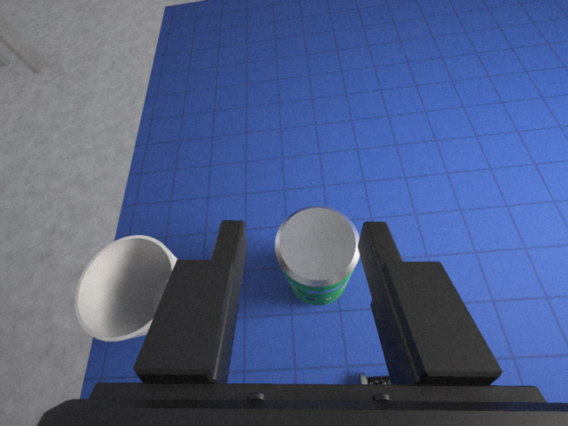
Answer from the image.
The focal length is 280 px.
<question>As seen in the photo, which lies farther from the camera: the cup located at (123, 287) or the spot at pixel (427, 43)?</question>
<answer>The spot at pixel (427, 43).</answer>
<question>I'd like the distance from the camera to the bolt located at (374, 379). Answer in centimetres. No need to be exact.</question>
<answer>About 27 centimetres.</answer>
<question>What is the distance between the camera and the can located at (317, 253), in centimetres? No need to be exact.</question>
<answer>About 21 centimetres.</answer>
